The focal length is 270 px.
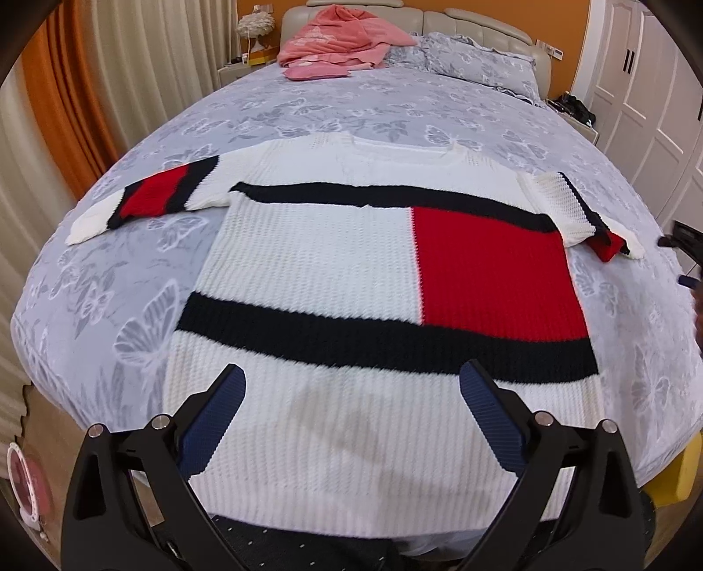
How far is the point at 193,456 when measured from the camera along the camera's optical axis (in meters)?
0.061

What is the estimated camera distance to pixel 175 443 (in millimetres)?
58

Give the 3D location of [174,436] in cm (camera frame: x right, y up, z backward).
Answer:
(-5.3, -4.6, -6.0)

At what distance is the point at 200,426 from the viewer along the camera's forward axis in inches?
2.72

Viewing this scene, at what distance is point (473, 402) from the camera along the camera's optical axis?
97 mm

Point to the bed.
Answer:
(440, 110)

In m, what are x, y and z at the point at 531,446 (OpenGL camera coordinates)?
(0.053, -0.046, -0.055)

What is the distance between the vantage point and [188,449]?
0.059 m

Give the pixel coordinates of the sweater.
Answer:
[352, 281]

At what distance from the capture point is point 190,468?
5.8cm

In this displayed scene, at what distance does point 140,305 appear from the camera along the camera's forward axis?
0.695 ft

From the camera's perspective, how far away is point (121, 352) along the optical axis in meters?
0.183
